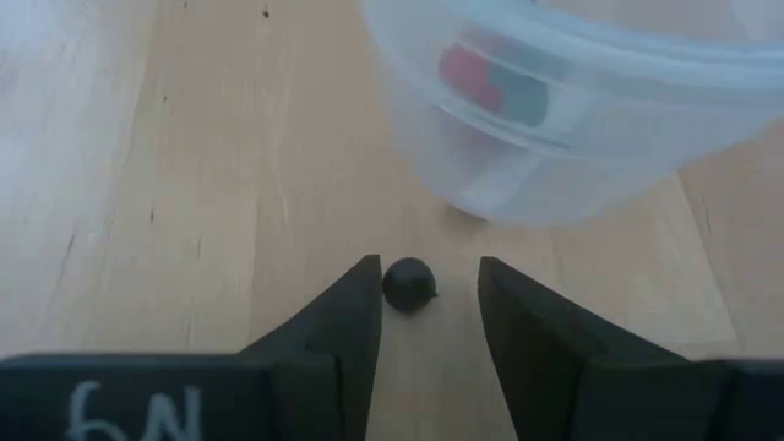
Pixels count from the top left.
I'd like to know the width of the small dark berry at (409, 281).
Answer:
My estimate is 15 millimetres.
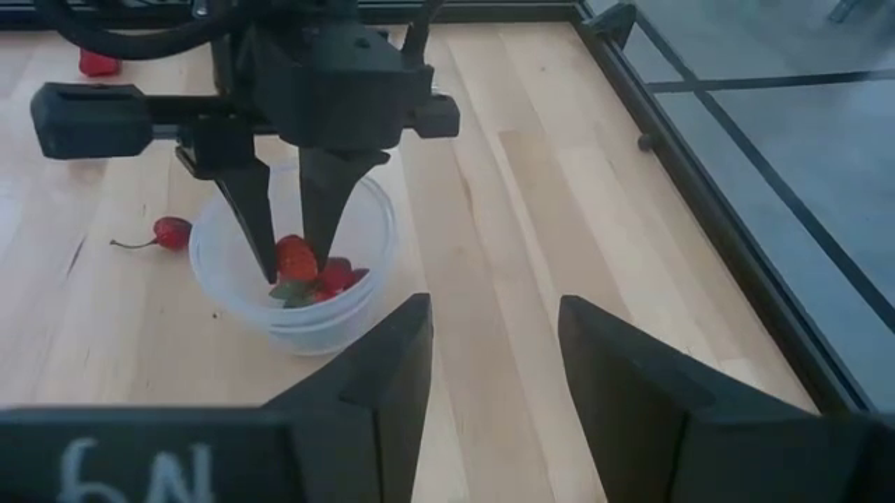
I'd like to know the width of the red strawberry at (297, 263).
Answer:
My estimate is 20 millimetres.
